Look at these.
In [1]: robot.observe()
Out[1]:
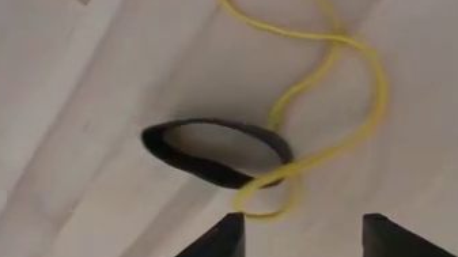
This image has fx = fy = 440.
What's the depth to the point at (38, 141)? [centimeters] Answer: 20.5cm.
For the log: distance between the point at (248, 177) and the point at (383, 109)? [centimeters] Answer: 5.9cm.
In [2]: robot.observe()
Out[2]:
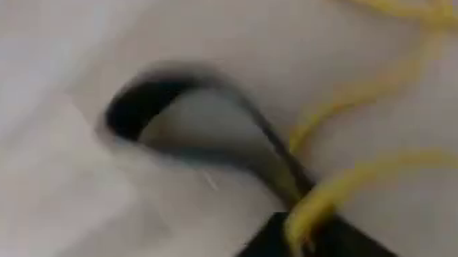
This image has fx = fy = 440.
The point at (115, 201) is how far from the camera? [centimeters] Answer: 11.4cm.
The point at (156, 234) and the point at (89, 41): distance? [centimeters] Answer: 5.2cm.
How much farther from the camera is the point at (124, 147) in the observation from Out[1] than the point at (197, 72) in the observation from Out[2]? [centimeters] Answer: 8.7cm.
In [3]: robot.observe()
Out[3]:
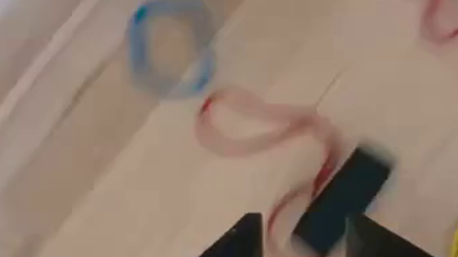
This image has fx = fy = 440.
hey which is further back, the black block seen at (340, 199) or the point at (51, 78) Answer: The point at (51, 78).
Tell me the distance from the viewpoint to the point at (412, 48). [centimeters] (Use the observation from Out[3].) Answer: 23.0cm.
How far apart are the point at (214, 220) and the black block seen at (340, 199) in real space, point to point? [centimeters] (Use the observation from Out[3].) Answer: 7.0cm.
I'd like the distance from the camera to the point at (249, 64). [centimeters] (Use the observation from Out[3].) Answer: 25.4cm.
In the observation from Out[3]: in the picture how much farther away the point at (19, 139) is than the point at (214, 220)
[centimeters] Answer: 4.9cm.
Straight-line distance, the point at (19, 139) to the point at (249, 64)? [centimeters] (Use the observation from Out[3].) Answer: 15.5cm.
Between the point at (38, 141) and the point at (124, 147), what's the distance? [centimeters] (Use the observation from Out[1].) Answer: 4.2cm.
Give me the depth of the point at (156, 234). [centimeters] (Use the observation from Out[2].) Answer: 11.2cm.
